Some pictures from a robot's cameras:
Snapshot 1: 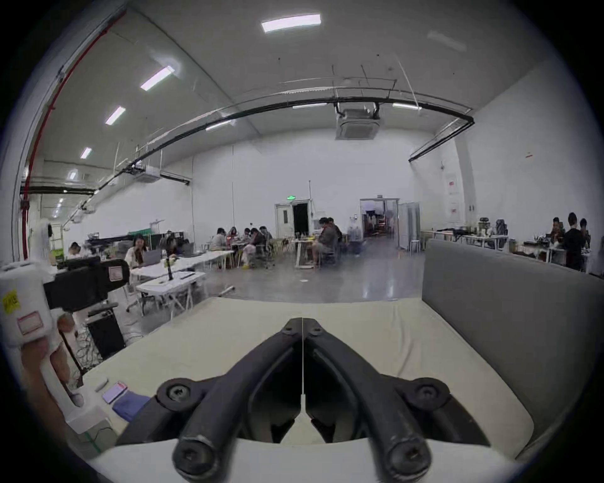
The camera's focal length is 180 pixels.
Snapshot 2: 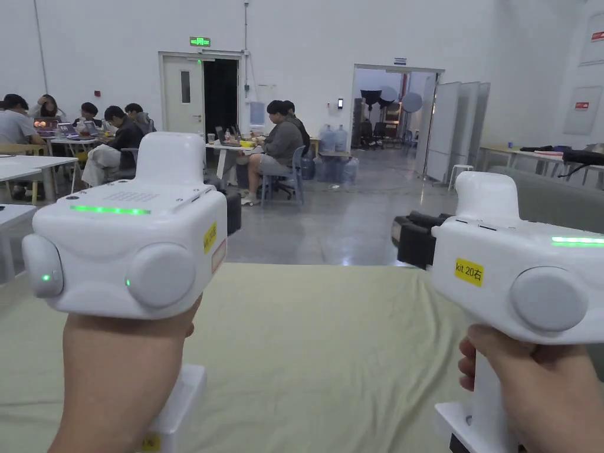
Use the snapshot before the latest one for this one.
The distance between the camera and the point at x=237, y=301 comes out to 1.5 m.
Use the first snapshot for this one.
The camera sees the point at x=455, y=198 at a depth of 5.3 m.
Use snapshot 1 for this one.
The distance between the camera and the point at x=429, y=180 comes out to 6.0 m.
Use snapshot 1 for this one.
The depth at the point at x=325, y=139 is 6.6 m.
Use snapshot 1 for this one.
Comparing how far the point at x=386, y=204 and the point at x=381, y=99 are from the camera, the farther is the point at x=386, y=204.
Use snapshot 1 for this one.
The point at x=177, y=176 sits 7.0 m from the camera.
